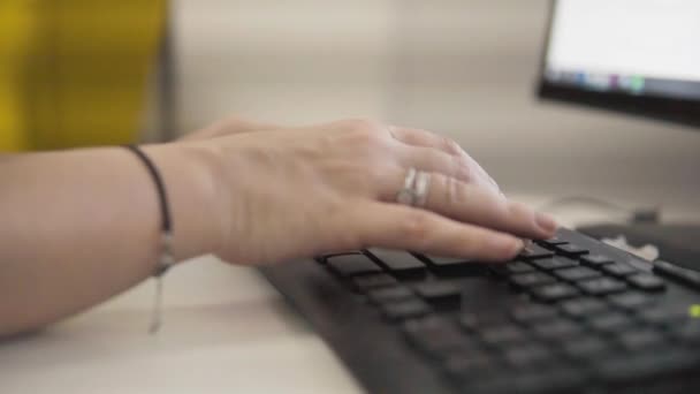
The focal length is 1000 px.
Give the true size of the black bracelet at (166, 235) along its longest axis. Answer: 3.3 inches
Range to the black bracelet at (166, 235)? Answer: 17.8 inches
